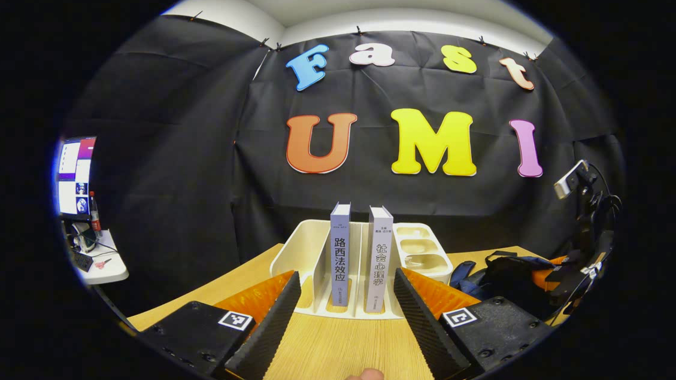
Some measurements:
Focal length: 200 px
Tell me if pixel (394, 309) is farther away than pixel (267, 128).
Nope.
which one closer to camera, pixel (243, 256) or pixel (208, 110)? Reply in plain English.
I'd say pixel (208, 110).
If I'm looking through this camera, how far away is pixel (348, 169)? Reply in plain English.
Roughly 697 mm from the viewpoint.
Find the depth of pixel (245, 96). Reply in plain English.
That's 753 mm.
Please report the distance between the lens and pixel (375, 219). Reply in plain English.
The depth is 287 mm.
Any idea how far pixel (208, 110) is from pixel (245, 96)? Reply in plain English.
About 223 mm apart.
